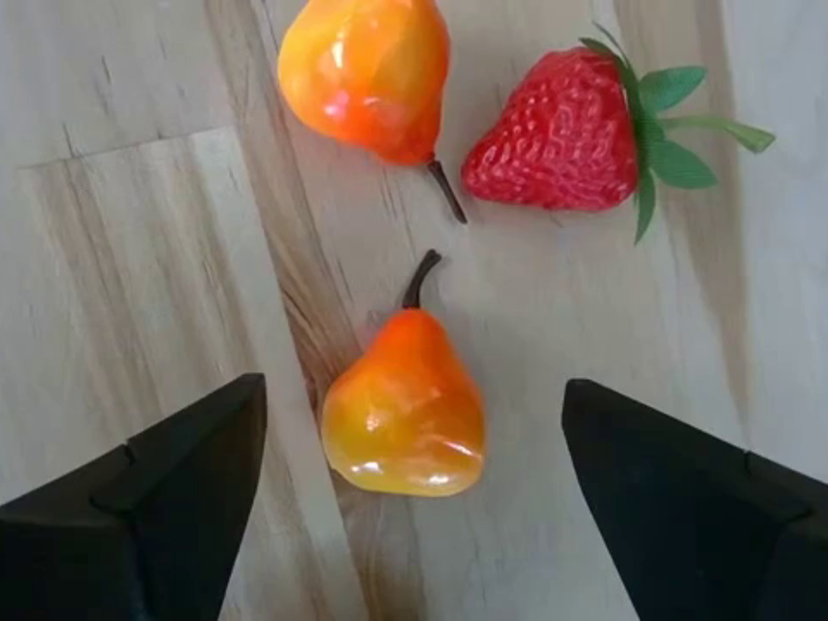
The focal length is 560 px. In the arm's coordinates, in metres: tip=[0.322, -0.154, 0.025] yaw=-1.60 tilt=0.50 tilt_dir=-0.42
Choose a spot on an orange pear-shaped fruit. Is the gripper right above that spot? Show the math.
Orange pear-shaped fruit: pixel (402, 406)
Going straight down, the gripper lands at: (419, 412)
Offset right in the picture ≈ -0.007 m
Offset up in the picture ≈ 0.002 m
Picture right, in the arm's axes = (cos(yaw), sin(yaw)) = (cos(-1.60), sin(-1.60)) = (-0.029, -1.000)
Picture up, in the arm's axes = (-sin(yaw), cos(yaw)) = (1.000, -0.029)
Move = offset right · picture right + offset up · picture up = -0.007 · (-0.029, -1.000) + 0.002 · (1.000, -0.029) = (0.002, 0.007) m
New position = tip + move = (0.322, -0.154) + (0.002, 0.007) = (0.324, -0.147) m
Distance to move = √(0.002² + 0.007²) = 0.007 m
Lined up (within 0.02 m)? 0.007 < 0.02, so yes
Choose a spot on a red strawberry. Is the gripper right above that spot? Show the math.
Red strawberry: pixel (563, 138)
Going straight down, the gripper lands at: (419, 412)
Offset right in the picture ≈ 0.024 m
Offset up in the picture ≈ 0.051 m
Picture right, in the arm's axes = (cos(yaw), sin(yaw)) = (cos(-1.60), sin(-1.60)) = (-0.029, -1.000)
Picture up, in the arm's axes = (-sin(yaw), cos(yaw)) = (1.000, -0.029)
Move = offset right · picture right + offset up · picture up = 0.024 · (-0.029, -1.000) + 0.051 · (1.000, -0.029) = (0.050, -0.025) m
New position = tip + move = (0.322, -0.154) + (0.050, -0.025) = (0.372, -0.179) m
Distance to move = √(0.050² + (-0.025)²) = 0.056 m
Lined up (within 0.02 m)? 0.056 ≥ 0.02, so no
